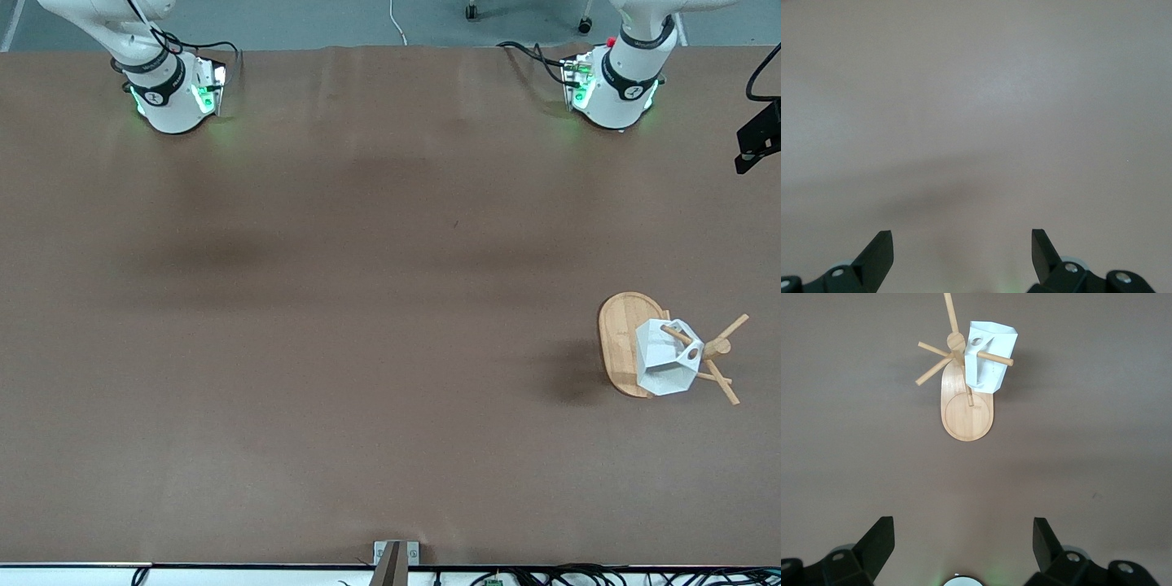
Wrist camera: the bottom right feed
So is the rack seen at (x=967, y=420) further from the camera than 140cm, would you say?
Options: Yes | No
No
The cup seen at (x=990, y=365) or the surface at (x=1102, y=355), which one's closer?
Options: the surface at (x=1102, y=355) | the cup seen at (x=990, y=365)
the cup seen at (x=990, y=365)
How far is the surface at (x=1079, y=527) from where the picture was taken?
Options: 40.5cm | 68.6cm | 116.4cm | 197.4cm
68.6cm
Could you check if the surface at (x=814, y=488) is closer to the camera than 31cm?
Options: Yes | No
No
distance from camera to the surface at (x=1102, y=338)?
Options: 94.2cm | 233.2cm | 59.9cm | 148.2cm
59.9cm
Let me check the distance from the cup seen at (x=990, y=365) to the rack seen at (x=967, y=420).
Options: 13.7cm | 25.7cm
25.7cm
